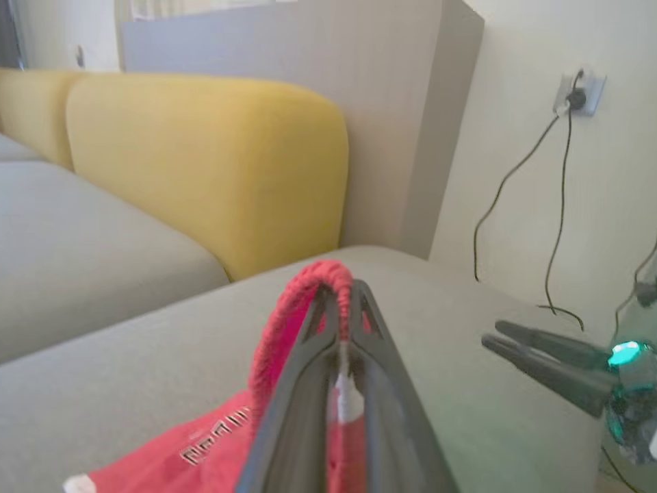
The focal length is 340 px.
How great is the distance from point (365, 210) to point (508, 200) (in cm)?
37.2

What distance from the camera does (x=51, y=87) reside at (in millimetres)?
1366

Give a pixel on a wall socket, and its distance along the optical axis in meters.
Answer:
[577, 92], 0.698 meters

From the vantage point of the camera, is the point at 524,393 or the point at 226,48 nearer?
the point at 524,393

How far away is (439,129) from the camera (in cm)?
81.4

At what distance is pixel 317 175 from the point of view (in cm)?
76.7

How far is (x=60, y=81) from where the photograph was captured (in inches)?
53.24

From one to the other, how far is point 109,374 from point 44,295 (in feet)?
0.903

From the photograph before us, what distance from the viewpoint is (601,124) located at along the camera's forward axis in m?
0.687

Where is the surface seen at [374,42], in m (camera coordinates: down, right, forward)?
(-0.459, 0.105, 0.762)

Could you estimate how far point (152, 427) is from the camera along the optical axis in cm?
27.7

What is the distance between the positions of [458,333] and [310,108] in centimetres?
53.5

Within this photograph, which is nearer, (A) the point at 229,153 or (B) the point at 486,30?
(A) the point at 229,153

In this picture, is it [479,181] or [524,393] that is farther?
[479,181]

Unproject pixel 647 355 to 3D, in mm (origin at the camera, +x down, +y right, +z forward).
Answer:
(70, 206, 198)

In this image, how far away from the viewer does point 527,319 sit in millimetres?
515

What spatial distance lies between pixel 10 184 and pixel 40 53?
2.041 metres

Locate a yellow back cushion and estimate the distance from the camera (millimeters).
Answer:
(204, 158), 747 millimeters

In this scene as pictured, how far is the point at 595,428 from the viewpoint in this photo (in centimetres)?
34.1
